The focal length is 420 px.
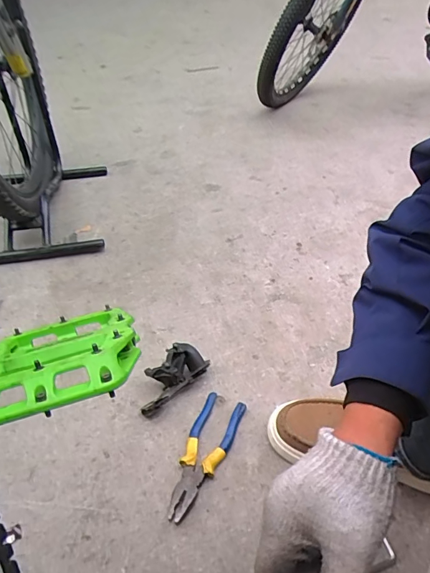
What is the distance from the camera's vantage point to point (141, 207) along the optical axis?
109.0cm

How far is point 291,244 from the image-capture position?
0.972 metres

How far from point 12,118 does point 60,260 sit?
0.402 meters

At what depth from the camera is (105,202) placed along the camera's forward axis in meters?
1.111

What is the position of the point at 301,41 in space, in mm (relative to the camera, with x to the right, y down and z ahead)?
(264, -750, 1272)

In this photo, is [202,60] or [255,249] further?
[202,60]

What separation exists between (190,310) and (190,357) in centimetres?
14.6

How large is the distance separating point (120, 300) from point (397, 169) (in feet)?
2.751

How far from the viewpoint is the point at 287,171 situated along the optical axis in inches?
46.45

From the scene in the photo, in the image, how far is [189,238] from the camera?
100.5 centimetres

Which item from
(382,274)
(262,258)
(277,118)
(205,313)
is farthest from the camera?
(277,118)

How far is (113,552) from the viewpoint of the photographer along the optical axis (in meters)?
0.526

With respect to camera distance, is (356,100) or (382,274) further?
(356,100)

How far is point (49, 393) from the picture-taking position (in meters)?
0.213

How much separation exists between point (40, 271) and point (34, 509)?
504 millimetres

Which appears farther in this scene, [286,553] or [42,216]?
[42,216]

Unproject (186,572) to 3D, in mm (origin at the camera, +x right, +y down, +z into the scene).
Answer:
(-35, 353, 512)

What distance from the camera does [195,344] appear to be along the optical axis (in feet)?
2.537

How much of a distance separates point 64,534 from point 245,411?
0.981 feet

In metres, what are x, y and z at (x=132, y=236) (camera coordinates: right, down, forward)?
(-0.201, -0.121, 1.013)

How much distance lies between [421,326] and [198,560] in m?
0.406

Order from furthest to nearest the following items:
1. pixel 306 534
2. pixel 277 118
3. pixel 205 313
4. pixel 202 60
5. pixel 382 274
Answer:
pixel 202 60 → pixel 277 118 → pixel 205 313 → pixel 382 274 → pixel 306 534

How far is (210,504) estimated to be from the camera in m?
0.568
